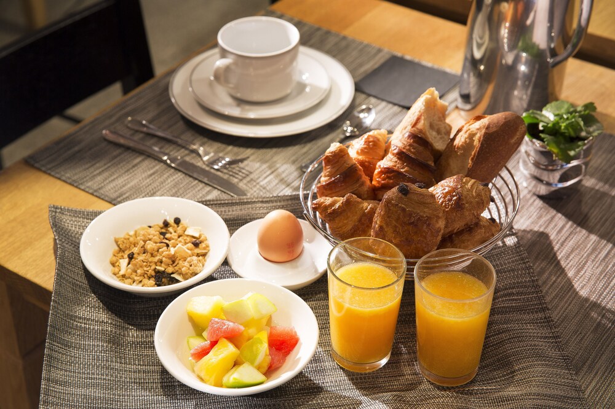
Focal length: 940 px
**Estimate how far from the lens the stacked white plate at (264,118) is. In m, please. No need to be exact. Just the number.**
1.08

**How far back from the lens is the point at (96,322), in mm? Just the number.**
852

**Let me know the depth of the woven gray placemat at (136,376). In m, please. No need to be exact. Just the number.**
0.81

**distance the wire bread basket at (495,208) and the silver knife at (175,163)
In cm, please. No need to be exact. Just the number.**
35

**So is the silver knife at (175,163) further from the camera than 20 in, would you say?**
Yes.

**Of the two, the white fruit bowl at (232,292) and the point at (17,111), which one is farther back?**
point at (17,111)

